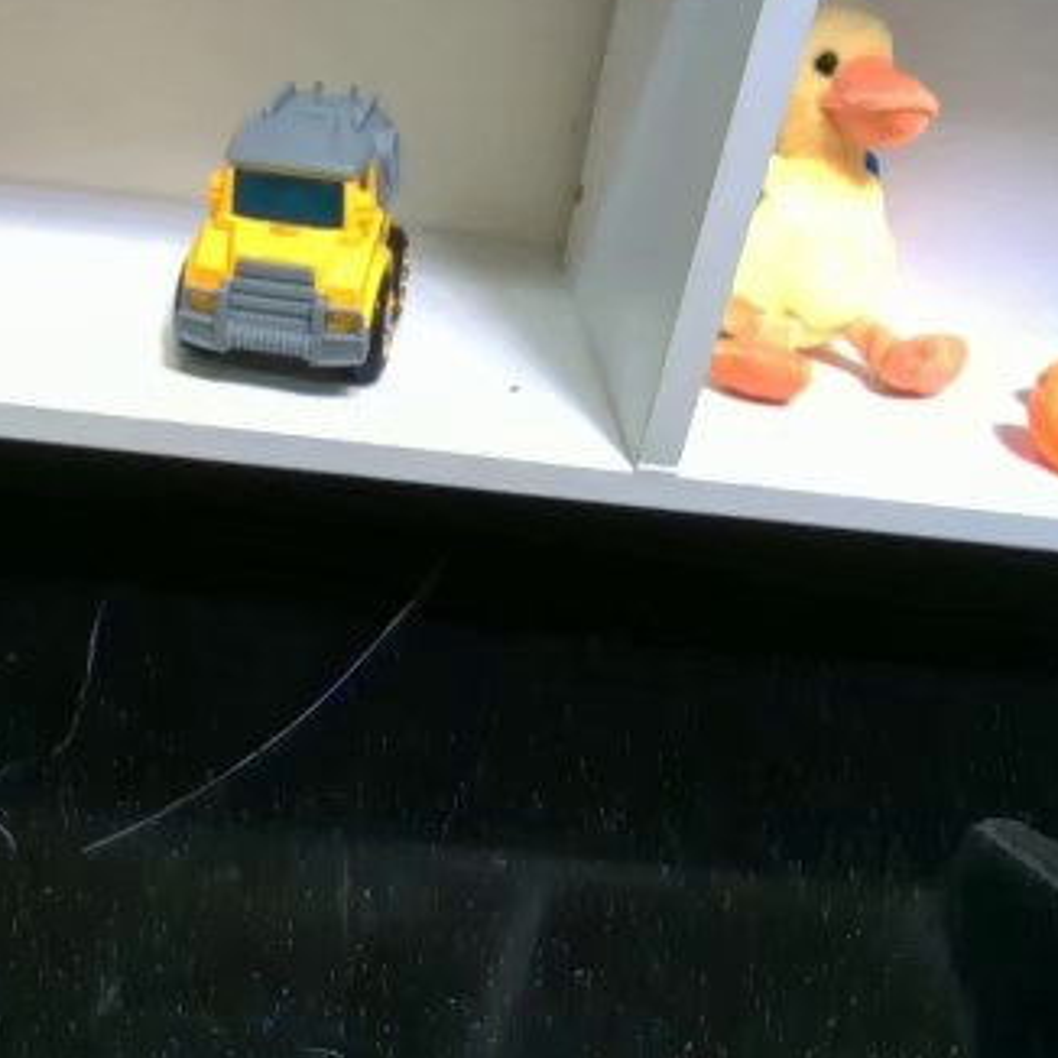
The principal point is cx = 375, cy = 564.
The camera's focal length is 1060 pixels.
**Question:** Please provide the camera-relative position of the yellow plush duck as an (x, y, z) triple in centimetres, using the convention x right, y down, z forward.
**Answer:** (14.3, -9.3, 34.3)

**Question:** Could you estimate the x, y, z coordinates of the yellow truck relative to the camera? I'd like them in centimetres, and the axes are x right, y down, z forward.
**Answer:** (-2.3, -8.1, 28.9)

